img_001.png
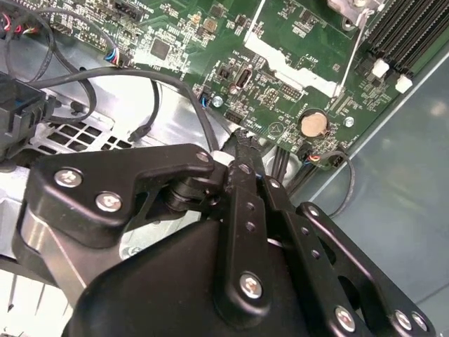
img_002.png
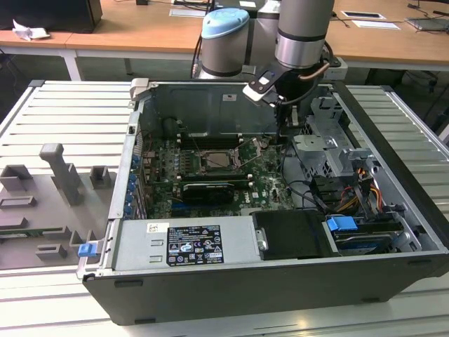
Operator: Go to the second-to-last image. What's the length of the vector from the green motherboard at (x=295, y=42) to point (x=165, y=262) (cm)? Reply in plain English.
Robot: Straight line: 16.9 cm.
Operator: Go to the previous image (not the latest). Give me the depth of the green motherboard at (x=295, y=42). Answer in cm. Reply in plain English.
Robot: Its depth is about 18.3 cm.
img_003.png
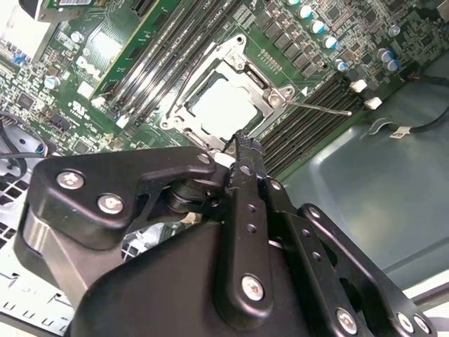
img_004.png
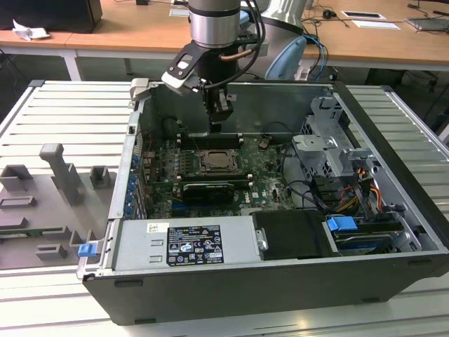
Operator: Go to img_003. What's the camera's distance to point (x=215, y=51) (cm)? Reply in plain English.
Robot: That's 21.1 cm.
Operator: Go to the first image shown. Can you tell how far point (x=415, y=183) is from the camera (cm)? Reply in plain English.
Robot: Close to 23.6 cm.
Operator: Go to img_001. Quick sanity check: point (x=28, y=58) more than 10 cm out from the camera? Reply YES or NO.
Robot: YES
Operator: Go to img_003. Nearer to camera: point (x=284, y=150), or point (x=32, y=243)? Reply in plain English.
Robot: Closer: point (x=32, y=243)
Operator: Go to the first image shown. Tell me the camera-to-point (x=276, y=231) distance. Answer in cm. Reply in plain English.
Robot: I'd say 10.1 cm.
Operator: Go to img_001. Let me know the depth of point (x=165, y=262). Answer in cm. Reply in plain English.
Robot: Approximately 6.5 cm.
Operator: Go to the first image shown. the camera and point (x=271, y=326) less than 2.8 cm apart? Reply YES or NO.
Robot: NO
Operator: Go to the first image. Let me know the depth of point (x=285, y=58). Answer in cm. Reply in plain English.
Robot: Somewhere near 18.8 cm.
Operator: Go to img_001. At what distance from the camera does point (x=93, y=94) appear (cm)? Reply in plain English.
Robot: It's 19.7 cm away.
